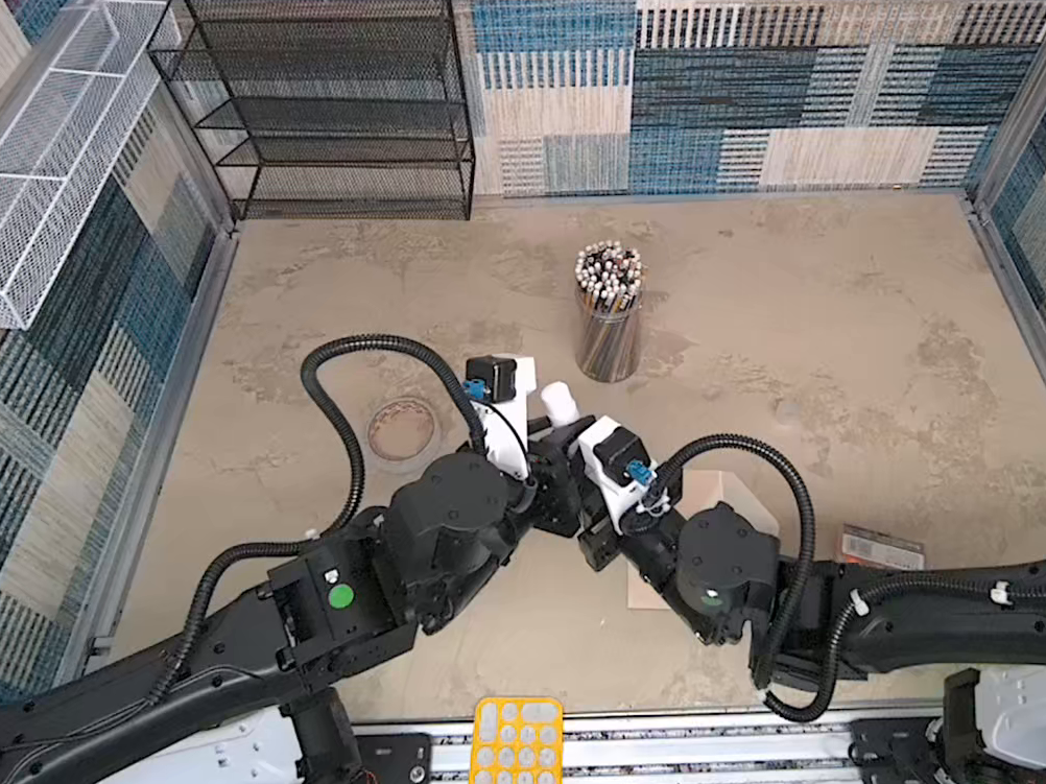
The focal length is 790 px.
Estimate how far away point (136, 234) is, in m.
1.035
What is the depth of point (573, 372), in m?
1.036
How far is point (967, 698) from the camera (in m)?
0.662
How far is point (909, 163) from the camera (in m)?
1.225
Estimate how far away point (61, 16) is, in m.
0.882
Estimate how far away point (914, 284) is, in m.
1.121
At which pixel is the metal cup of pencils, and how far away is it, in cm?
(608, 274), 89.2 cm
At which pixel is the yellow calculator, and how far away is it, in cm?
(516, 757), 74.8 cm
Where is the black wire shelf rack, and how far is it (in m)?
(307, 101), 1.115 m
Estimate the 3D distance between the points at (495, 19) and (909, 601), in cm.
81.5
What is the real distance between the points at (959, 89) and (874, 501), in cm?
59.5
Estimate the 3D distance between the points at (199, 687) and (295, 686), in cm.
5.6
